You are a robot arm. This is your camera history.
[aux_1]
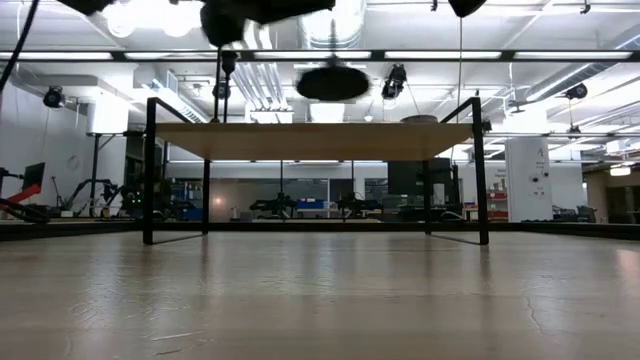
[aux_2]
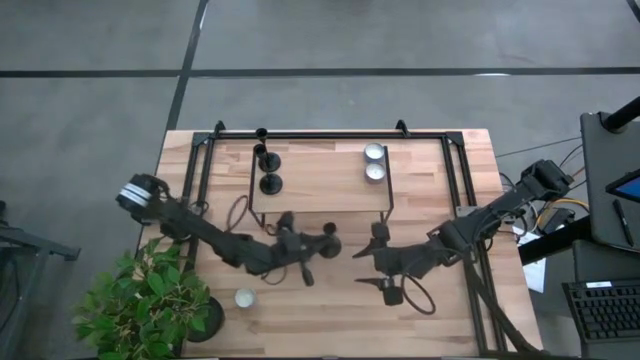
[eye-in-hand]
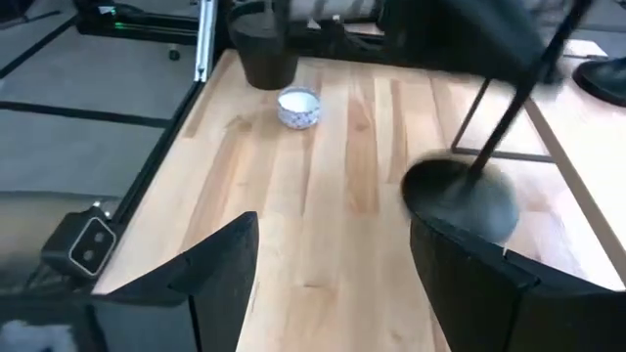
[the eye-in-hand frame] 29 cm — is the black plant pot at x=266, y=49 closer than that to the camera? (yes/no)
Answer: No
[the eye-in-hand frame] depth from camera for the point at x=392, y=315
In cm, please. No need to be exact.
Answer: The point at x=392, y=315 is at a depth of 30 cm.
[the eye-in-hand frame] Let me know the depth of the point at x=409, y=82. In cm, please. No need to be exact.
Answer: The z-distance from the camera to the point at x=409, y=82 is 55 cm.
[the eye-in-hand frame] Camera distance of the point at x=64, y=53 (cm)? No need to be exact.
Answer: Along the camera's viewing axis, the point at x=64, y=53 is 203 cm out.
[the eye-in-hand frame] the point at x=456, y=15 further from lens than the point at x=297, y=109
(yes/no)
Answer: No
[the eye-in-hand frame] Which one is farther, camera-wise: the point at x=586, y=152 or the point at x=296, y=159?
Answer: As for the point at x=586, y=152 and the point at x=296, y=159, the farther away is the point at x=296, y=159.
